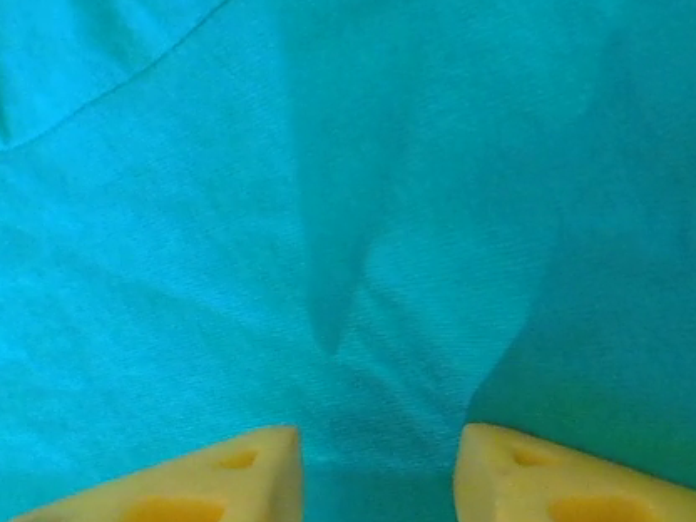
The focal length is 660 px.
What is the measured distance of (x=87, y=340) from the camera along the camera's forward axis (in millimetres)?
120

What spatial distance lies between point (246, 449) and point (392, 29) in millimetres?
57

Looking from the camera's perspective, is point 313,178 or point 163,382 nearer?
point 313,178

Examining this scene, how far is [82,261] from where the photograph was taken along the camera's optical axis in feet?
0.386

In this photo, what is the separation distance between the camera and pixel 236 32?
95mm

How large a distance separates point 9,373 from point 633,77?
0.122 meters

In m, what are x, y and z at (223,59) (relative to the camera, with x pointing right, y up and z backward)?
(-0.019, 0.030, -0.097)

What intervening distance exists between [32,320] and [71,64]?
0.158 feet

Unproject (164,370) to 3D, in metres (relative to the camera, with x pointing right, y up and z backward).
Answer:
(-0.031, -0.018, -0.115)

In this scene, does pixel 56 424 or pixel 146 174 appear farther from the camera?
pixel 56 424

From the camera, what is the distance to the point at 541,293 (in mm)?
85

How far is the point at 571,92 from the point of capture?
3.04 inches

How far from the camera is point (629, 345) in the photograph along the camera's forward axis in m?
0.081

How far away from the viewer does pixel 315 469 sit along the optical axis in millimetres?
104

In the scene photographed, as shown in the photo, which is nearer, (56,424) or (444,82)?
(444,82)

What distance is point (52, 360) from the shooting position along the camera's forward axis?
0.125 m
